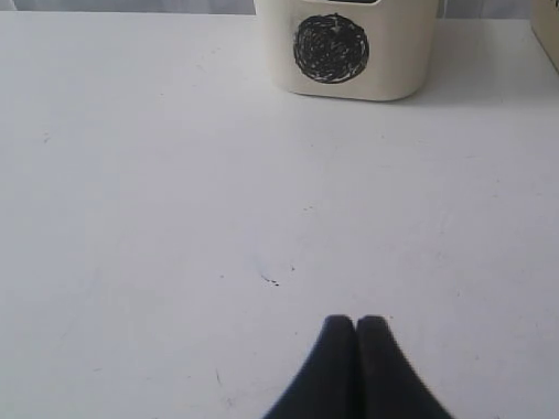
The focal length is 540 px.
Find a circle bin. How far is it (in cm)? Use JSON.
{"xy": [347, 33], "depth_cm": 45.2}
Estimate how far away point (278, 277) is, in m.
0.33
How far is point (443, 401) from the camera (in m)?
0.27
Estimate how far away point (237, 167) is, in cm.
42.3
